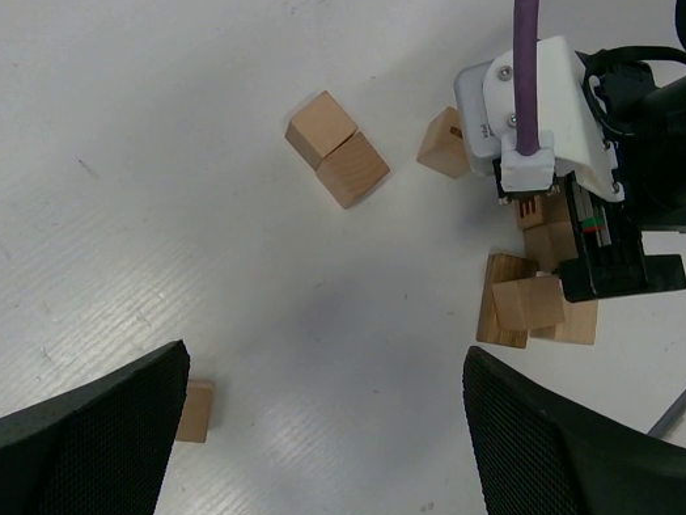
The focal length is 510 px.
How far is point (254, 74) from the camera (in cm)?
32.1
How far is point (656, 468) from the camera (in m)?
0.06
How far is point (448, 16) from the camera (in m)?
0.35
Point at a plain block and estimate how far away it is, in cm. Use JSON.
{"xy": [441, 151], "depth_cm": 31.5}
